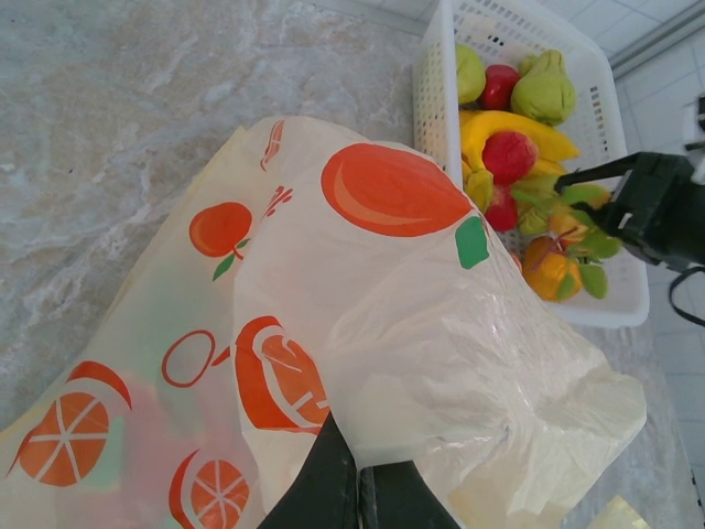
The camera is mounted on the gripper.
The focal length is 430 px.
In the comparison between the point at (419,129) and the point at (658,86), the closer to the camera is the point at (419,129).
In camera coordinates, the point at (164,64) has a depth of 0.363 m.
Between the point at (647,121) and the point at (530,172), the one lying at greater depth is the point at (647,121).
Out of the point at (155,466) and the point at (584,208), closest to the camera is the point at (155,466).
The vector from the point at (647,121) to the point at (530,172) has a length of 0.377 m.
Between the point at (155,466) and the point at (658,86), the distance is 0.846 m.
